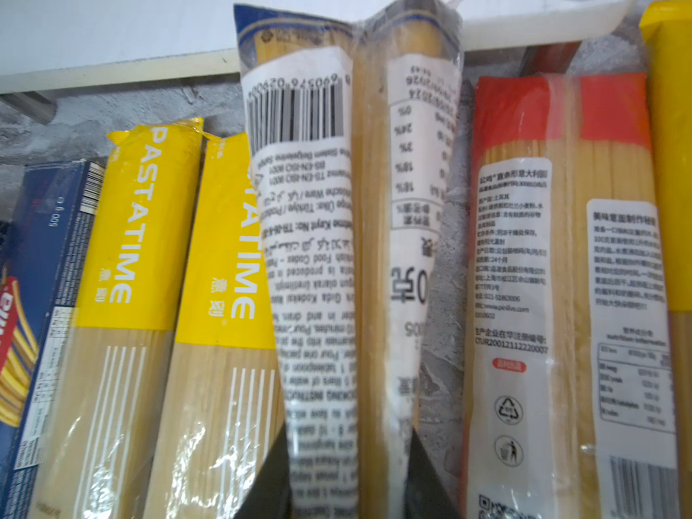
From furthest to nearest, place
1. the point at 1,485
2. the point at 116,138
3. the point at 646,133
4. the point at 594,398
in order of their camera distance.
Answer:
1. the point at 116,138
2. the point at 1,485
3. the point at 646,133
4. the point at 594,398

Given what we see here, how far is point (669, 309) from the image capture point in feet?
0.445

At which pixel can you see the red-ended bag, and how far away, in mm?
[524, 251], 143 mm

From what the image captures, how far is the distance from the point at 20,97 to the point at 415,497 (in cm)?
43.8

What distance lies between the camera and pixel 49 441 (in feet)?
0.613

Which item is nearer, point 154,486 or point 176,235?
point 154,486

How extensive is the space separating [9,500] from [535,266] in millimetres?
338

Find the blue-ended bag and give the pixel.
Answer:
(317, 225)

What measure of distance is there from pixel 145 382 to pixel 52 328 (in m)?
0.087

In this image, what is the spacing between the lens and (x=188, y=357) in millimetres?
175

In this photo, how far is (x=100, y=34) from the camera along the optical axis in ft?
0.653

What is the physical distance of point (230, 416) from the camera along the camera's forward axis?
161mm

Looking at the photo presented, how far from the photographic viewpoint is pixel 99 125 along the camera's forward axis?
27.9 cm

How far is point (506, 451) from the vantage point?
0.128m

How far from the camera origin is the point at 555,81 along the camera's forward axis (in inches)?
5.87

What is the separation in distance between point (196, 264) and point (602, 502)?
229 mm

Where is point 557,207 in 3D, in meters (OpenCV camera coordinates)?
(0.102, -0.024, 0.143)

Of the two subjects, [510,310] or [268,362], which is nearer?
[510,310]

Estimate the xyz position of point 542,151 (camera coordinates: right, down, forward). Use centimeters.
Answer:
(9.8, -5.1, 14.7)
